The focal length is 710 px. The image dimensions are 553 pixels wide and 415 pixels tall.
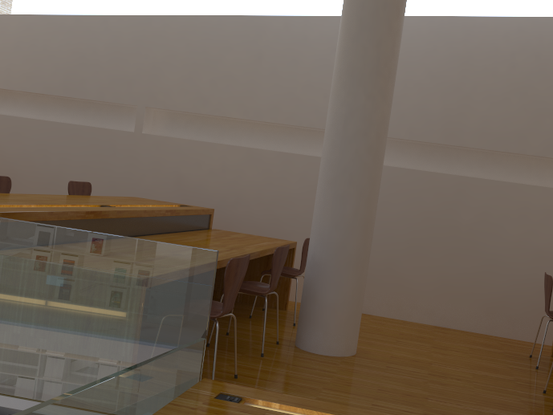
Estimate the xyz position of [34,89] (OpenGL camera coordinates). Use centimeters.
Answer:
(-243, 119, -733)

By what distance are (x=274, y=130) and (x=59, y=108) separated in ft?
7.55

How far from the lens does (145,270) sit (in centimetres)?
308

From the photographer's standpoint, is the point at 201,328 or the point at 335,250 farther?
the point at 335,250

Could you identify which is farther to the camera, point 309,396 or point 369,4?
point 369,4

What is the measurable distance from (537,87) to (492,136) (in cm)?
57

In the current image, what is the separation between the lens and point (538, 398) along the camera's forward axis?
169 inches

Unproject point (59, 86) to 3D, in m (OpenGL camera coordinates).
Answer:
(-2.16, 1.21, -7.26)

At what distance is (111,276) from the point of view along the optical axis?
10.2 feet

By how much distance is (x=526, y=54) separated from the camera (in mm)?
6198

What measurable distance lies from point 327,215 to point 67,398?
2.84 metres

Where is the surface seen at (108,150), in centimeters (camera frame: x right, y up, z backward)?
(-165, 56, -714)

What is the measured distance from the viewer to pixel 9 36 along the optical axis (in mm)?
7396

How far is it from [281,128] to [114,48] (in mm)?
1832

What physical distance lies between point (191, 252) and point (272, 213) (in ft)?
12.2

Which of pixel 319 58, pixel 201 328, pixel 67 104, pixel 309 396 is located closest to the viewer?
pixel 201 328

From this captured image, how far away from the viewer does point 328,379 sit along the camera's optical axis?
4127 millimetres

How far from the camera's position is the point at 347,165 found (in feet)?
15.3

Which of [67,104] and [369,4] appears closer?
[369,4]

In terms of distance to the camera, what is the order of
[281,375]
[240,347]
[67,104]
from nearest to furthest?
[281,375], [240,347], [67,104]

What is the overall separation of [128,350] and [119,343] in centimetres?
5

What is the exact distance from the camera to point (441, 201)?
20.9 ft

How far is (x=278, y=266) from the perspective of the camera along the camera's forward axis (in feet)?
15.0
